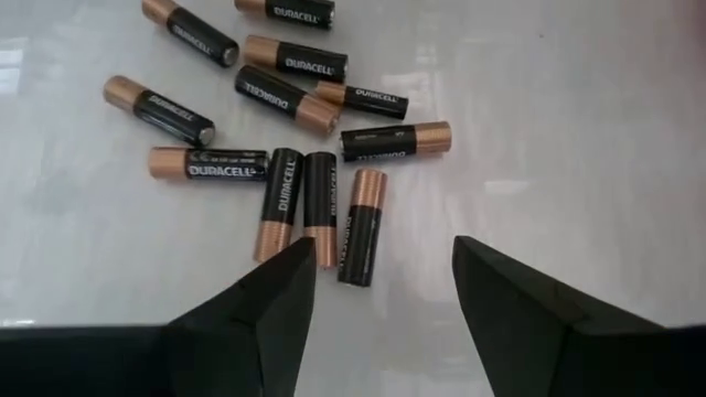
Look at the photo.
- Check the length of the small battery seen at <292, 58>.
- 1.9 inches
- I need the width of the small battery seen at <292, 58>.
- 0.5 inches
